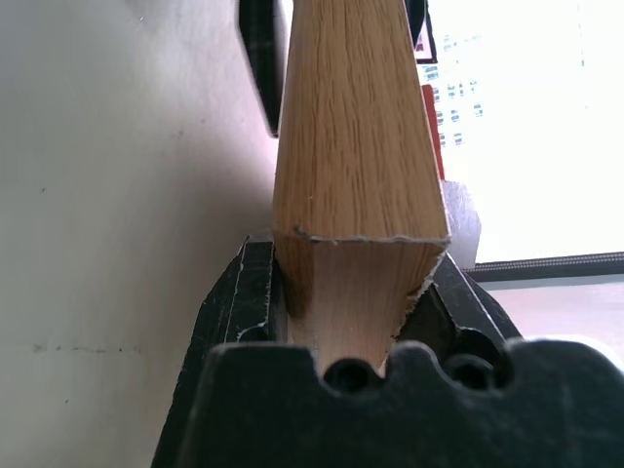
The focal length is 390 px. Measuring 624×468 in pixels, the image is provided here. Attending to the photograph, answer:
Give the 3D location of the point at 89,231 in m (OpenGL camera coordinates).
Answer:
(-0.061, 0.000, -0.107)

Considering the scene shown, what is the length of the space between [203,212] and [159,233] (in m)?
0.03

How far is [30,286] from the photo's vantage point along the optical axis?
0.295 feet

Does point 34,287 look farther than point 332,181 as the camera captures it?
Yes

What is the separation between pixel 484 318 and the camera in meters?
0.07

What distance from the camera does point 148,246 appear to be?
0.13m

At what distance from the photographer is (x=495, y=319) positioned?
0.07 metres

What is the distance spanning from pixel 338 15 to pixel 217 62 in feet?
0.38

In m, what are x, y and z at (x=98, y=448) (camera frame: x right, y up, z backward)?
(-0.054, -0.056, -0.099)

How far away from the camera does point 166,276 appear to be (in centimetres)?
13.1

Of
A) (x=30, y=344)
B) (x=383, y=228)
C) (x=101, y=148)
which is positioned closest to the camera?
(x=383, y=228)

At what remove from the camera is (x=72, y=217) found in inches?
4.05

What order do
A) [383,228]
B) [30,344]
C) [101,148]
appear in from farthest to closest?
[101,148]
[30,344]
[383,228]

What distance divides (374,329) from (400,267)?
0.075ft

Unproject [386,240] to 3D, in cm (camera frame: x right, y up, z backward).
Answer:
(1.3, -0.1, -6.1)

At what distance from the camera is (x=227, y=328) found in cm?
6.4

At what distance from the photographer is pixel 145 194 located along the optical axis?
5.09 inches

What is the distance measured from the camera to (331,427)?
51mm

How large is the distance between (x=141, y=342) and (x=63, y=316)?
0.03 metres

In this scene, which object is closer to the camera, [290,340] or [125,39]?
[290,340]

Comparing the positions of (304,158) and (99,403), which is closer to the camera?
(304,158)

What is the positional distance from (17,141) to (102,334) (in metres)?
0.05
